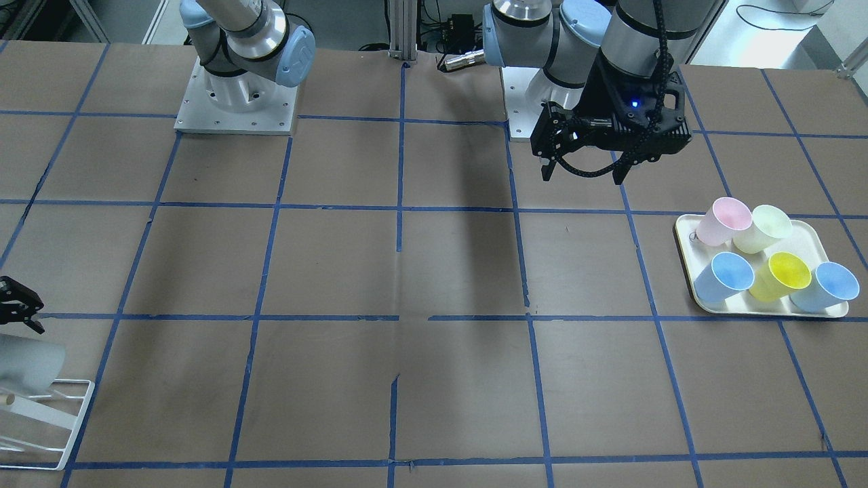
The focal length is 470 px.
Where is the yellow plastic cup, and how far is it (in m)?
(783, 274), 0.884 m
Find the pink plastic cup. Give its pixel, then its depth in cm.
(726, 216), 94.3 cm
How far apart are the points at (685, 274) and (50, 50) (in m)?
1.536
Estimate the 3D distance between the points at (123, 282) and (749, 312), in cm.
115.8
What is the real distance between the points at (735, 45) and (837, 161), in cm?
189.2
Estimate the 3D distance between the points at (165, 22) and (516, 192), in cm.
216.2
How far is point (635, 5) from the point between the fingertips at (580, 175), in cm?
23.0
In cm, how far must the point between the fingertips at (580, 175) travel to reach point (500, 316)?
34.4
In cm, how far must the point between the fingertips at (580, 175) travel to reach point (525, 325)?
34.8
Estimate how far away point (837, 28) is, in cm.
238.2
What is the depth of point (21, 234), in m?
0.897
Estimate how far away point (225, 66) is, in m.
0.974
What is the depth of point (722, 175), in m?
1.050
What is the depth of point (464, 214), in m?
0.970
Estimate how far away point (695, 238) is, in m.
0.958
